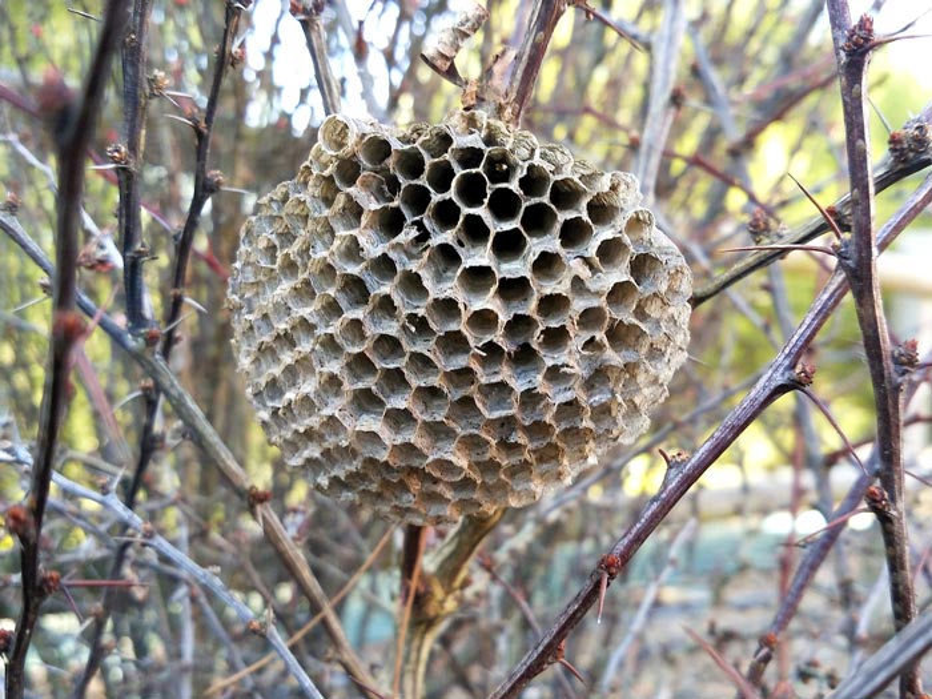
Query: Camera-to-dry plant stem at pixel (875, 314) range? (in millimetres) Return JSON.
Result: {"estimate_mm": 220}
